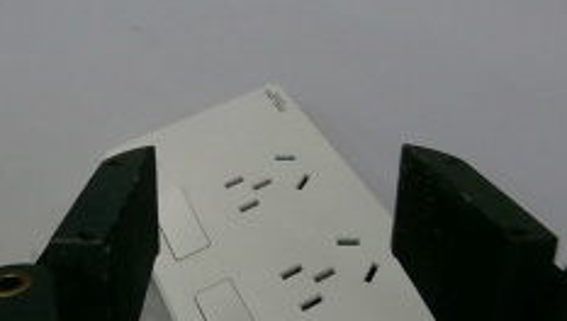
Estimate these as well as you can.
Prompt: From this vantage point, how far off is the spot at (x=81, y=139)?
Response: 25.1 centimetres

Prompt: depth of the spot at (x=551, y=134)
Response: 25.0 centimetres

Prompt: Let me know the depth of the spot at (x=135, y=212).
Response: 8.8 centimetres

